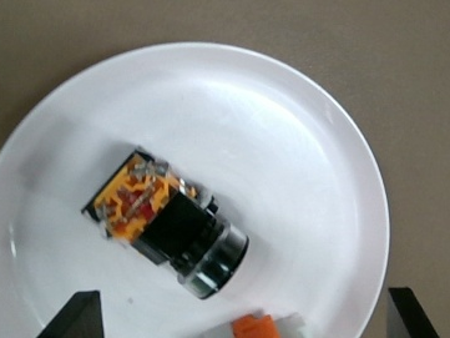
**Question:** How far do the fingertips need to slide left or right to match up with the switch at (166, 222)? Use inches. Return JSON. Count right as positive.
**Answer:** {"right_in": -1.3}

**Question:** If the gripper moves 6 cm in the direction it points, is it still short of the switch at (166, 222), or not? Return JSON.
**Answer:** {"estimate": false}

